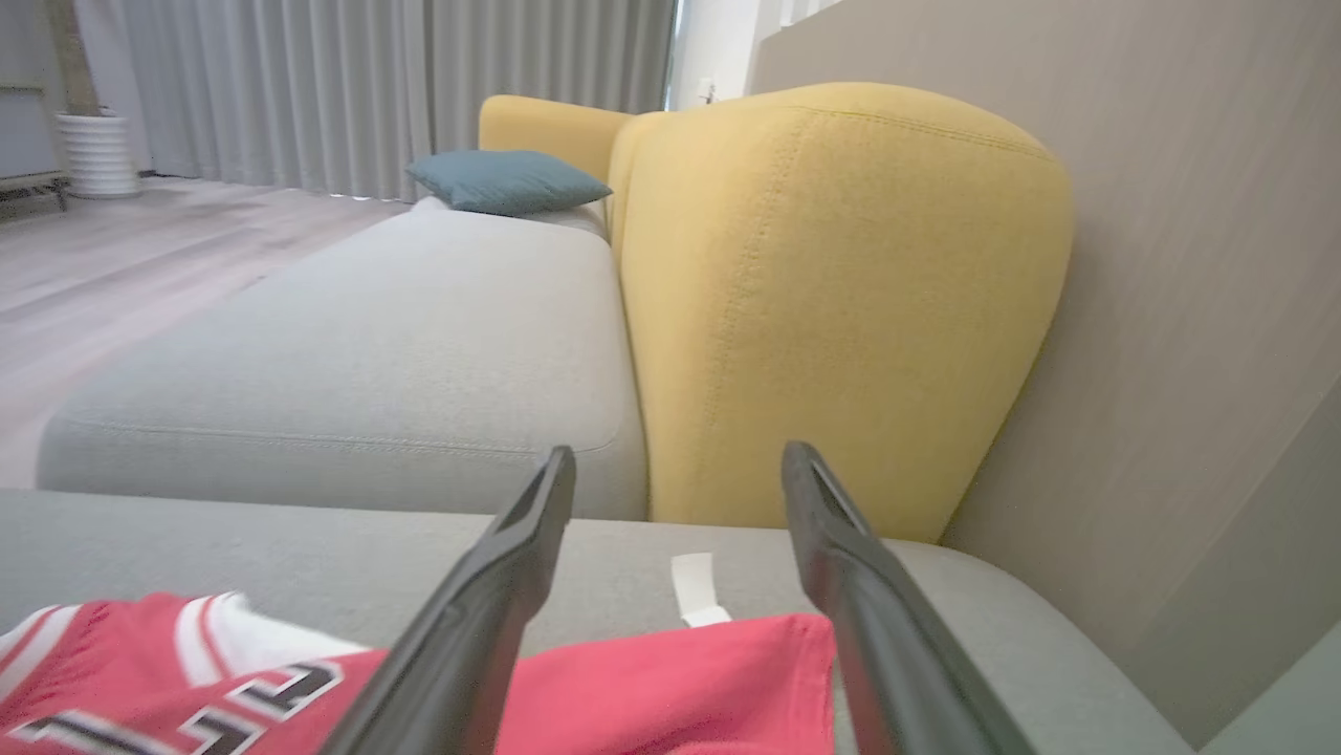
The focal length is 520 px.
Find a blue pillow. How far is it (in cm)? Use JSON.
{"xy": [524, 181], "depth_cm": 144.9}
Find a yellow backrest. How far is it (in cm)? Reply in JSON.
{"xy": [840, 216], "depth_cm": 36.3}
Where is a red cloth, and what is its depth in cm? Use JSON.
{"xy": [705, 690], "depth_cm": 21.8}
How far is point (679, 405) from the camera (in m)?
0.483
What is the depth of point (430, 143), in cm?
308.1
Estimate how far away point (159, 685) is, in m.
0.188
